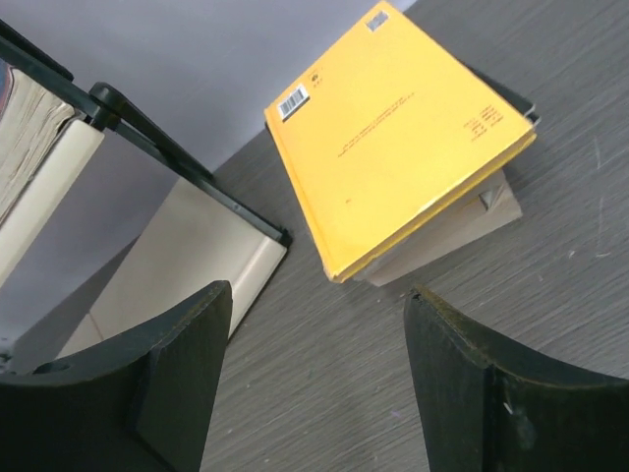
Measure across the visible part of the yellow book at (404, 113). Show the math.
True span ~ 14.5 cm
Endpoints: (298, 197), (464, 66)
Apparent span = sqrt((464 - 298)**2 + (197 - 66)**2) = 211 px
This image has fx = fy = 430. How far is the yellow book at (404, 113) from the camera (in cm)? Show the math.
Depth = focal length * true span / apparent span = 430 * 14.5 / 211 = 29.5 cm
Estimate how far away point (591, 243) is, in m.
0.282
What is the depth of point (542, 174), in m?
0.323
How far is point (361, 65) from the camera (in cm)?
34.5
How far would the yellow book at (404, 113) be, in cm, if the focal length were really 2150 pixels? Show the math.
Depth = focal length * true span / apparent span = 2150 * 14.5 / 211 = 147.7 cm
